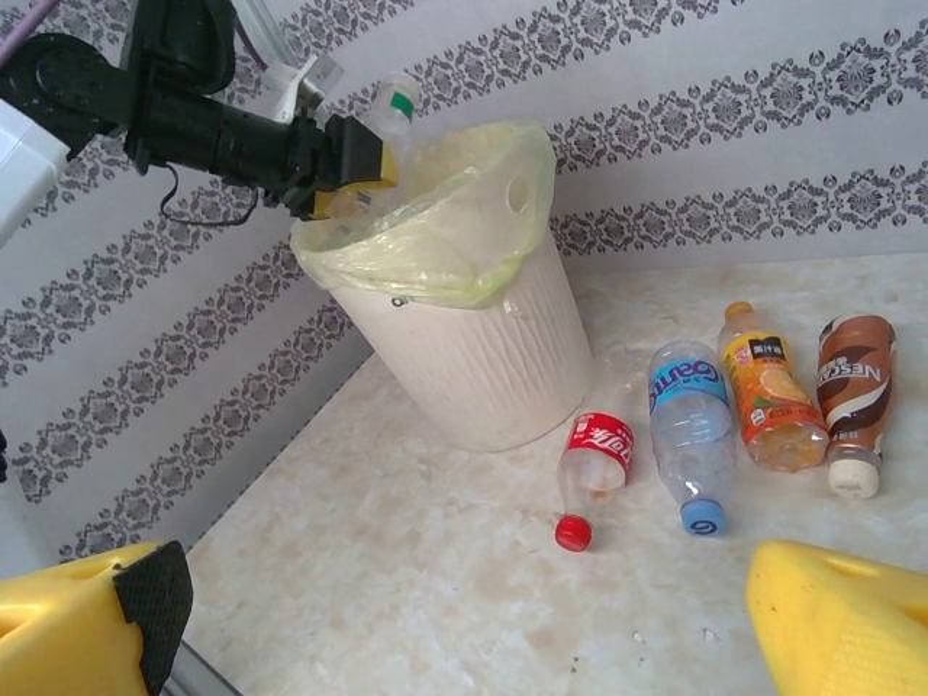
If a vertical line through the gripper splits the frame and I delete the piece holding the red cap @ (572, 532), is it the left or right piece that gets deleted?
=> Right.
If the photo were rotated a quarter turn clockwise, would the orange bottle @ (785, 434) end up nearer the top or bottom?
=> Bottom.
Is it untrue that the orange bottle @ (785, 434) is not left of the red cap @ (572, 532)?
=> No.
